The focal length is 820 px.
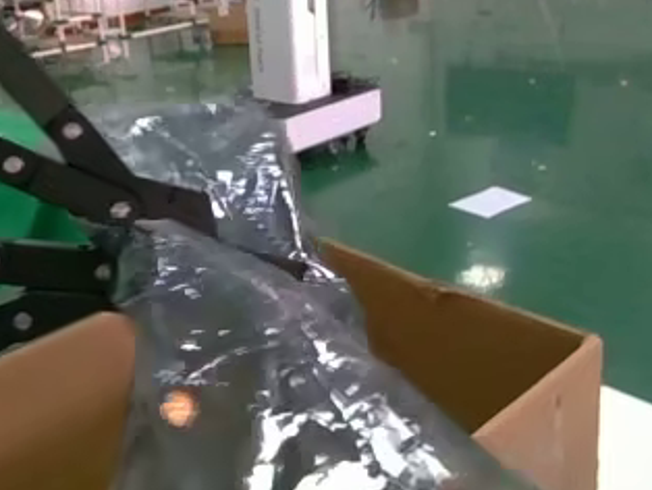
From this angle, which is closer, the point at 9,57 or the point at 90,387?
the point at 9,57

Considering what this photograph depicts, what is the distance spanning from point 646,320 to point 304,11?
1.603m

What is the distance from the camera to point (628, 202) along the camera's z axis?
2694 millimetres

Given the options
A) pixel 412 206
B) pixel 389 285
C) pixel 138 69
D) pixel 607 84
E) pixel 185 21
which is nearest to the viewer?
pixel 389 285

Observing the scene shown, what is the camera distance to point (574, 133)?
3331 mm

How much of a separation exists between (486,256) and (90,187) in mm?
2282

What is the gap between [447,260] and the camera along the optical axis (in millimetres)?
2397

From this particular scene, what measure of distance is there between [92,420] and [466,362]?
0.762ft

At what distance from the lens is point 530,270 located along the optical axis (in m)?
2.314

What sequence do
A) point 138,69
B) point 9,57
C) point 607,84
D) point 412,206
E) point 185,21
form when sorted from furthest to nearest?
point 185,21 > point 138,69 > point 607,84 > point 412,206 > point 9,57

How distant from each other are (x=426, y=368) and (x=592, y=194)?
7.872ft

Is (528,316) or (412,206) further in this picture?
(412,206)

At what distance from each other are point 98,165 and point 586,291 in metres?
2.139

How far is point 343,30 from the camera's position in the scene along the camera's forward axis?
5341mm

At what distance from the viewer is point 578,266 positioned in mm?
2328

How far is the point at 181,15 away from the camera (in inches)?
206.45

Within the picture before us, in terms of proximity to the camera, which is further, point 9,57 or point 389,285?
point 389,285

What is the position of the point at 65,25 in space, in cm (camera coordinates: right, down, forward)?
(-158.5, -133.2, 476.9)

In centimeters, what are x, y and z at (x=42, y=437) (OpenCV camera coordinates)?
(-16.7, 11.3, 48.0)

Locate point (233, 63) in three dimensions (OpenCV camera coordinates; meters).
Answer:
(-0.529, -1.039, 4.565)

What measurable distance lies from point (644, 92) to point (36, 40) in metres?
3.391

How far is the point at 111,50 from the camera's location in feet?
16.354

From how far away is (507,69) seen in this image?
4248 mm
